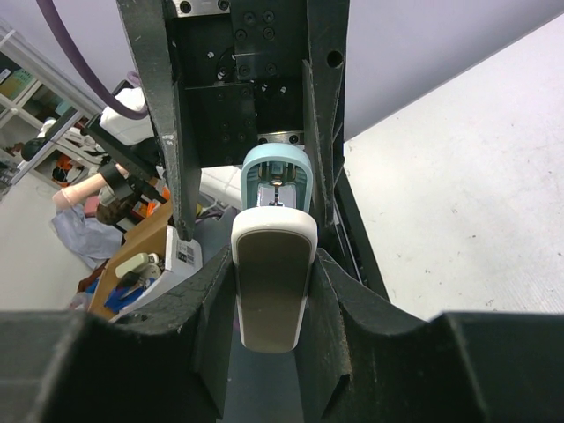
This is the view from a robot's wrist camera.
Q1. Camera-to-point at (x=537, y=205) range? Report lengths in cm. Answer in JSON.
A1. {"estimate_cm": 45.8}

Q2. How far is it from the point at (x=197, y=140) over to the point at (x=537, y=205)? Report lengths in cm. Answer in JSON.
A2. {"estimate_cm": 47.1}

Q3. Has the point at (x=197, y=140) got more than 9.1cm of space between it and the camera? Answer in JSON.
A3. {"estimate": true}

Q4. Is the point at (x=519, y=249) farther from the camera than the point at (x=399, y=25)? Answer in JSON.
A4. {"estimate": false}

Q5. Which is more close to camera, the point at (x=332, y=382) or the point at (x=418, y=88)? Answer in JSON.
A5. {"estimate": "point at (x=332, y=382)"}

